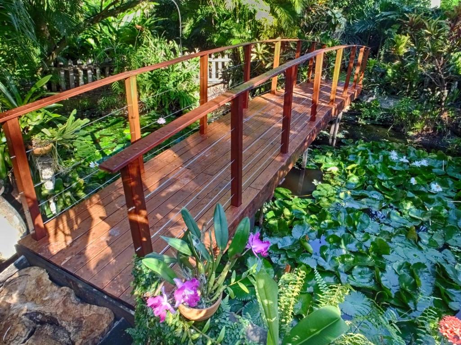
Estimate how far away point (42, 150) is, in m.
2.795
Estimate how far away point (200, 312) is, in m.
1.437
